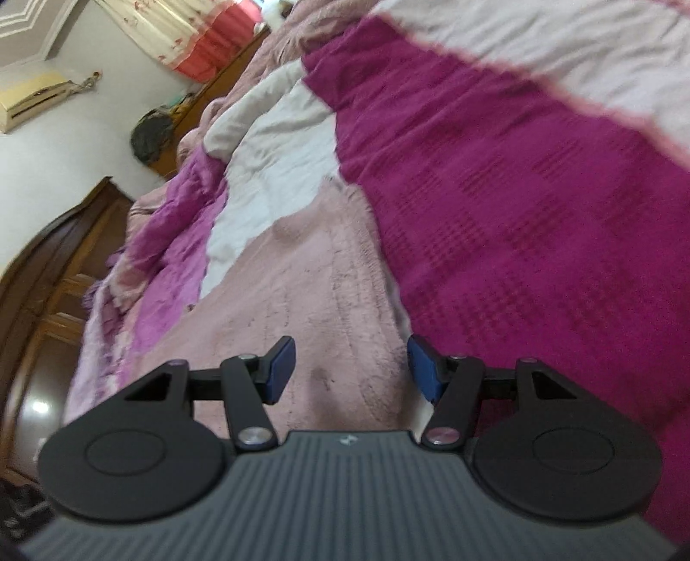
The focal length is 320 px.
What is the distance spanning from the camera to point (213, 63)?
76.70 inches

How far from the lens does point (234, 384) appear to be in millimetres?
76

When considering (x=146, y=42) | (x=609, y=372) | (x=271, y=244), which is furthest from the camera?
(x=146, y=42)

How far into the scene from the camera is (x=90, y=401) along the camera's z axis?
1.978ft

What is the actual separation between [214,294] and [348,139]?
23.7 cm

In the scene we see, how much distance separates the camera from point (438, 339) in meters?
0.15

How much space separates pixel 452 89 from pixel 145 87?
9.449 feet

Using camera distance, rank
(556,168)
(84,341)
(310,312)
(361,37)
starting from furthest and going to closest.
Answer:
(84,341)
(361,37)
(310,312)
(556,168)

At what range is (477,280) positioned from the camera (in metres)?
0.15

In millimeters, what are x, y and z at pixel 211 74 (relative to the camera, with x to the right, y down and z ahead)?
(-1073, -1478, 1992)

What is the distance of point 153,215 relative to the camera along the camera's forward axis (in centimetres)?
67.0

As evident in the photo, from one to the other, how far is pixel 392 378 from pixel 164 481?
0.351 ft

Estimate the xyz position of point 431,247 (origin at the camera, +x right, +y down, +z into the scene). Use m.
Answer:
(0.048, -0.011, 0.183)

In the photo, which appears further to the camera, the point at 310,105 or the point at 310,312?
the point at 310,105

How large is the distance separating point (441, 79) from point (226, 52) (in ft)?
7.73

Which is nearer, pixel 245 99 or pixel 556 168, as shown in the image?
pixel 556 168

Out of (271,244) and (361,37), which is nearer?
(271,244)

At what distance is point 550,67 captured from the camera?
0.17 metres

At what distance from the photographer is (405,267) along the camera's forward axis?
192 mm

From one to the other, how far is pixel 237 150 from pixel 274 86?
15.2 cm

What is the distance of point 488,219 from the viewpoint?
0.531ft

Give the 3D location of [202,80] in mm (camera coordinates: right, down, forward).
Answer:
(-1148, -1436, 1987)

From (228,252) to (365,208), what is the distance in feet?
0.80
